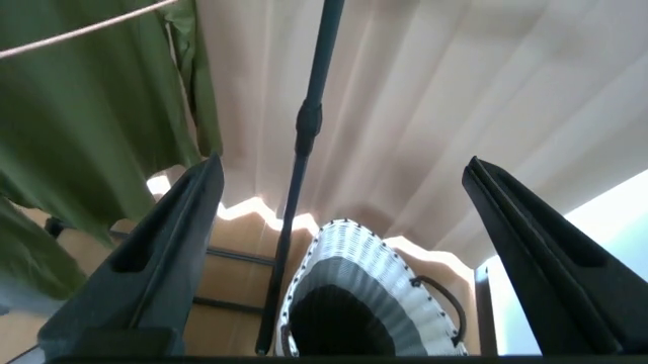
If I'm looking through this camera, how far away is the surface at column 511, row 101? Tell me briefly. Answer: Measured from the camera, the surface at column 511, row 101 is 25.7 in away.
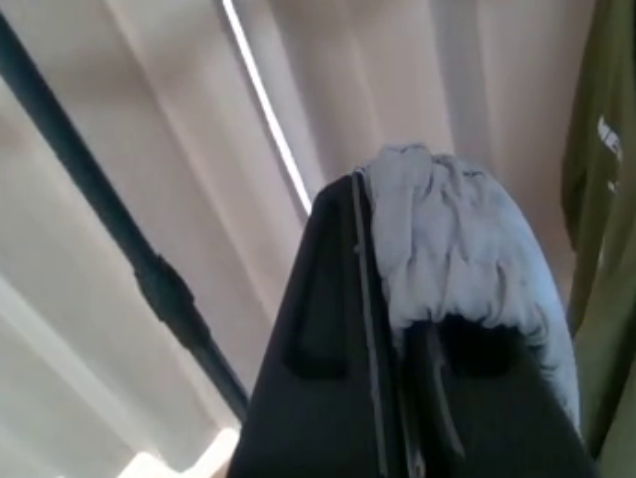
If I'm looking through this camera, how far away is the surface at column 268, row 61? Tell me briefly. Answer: Measured from the camera, the surface at column 268, row 61 is 21.5 in away.
